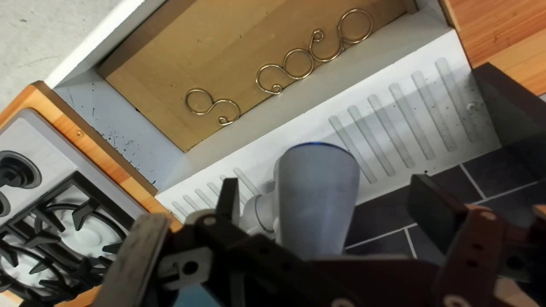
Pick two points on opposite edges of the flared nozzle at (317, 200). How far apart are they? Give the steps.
True size ≈ 6.4 cm
Opposite edges: (276, 202), (356, 199)
Size in pixels = √((356 − 276)² + (202 − 199)²) = 80 px
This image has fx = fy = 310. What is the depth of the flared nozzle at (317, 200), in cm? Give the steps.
Distance from the camera = focal length × true size / size in pixels = 310 × 6.4 / 80 = 24.8 cm
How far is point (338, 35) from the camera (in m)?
0.335
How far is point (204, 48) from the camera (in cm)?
35.2
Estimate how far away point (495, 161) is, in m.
0.260
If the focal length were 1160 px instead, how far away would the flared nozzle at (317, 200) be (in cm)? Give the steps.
Distance from the camera = focal length × true size / size in pixels = 1160 × 6.4 / 80 = 92.8 cm
